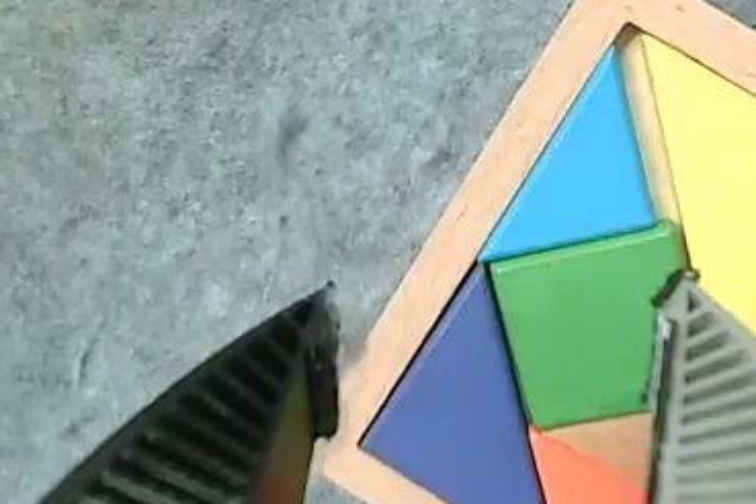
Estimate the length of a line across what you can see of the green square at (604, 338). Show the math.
Physical size ≈ 3.5 cm
Edge pixels: (582, 243), (623, 414)
Size in the image = sqrt((623 - 582)^2 + (414 - 243)^2) = 176 px
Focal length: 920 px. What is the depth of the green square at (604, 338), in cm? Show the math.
Distance from the camera = focal length * physical size / size in the image = 920 * 3.5 / 176 = 18.3 cm
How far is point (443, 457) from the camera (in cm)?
19.0
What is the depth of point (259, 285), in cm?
19.9
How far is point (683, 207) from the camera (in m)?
0.171
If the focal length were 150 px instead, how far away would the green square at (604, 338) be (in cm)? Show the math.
Distance from the camera = focal length * physical size / size in the image = 150 * 3.5 / 176 = 3.0 cm
